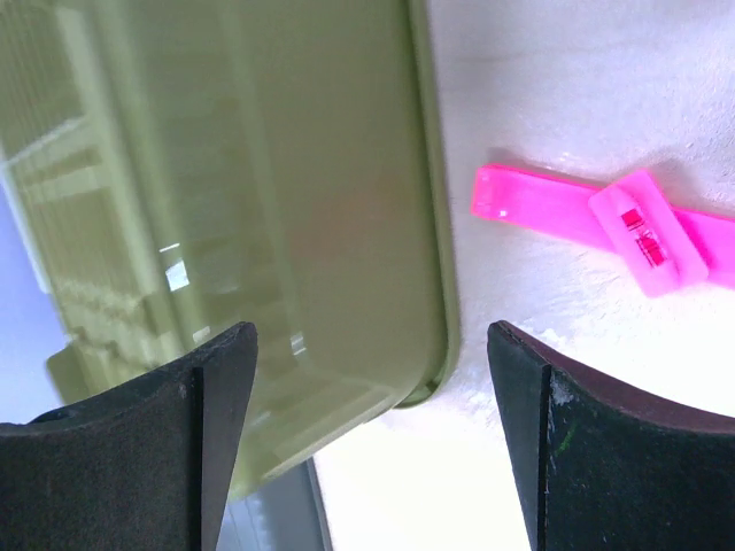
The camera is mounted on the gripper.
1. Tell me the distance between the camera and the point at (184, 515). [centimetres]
About 9.3 cm.
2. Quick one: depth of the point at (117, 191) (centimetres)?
About 16.0 cm.
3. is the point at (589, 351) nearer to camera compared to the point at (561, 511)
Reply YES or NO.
NO.
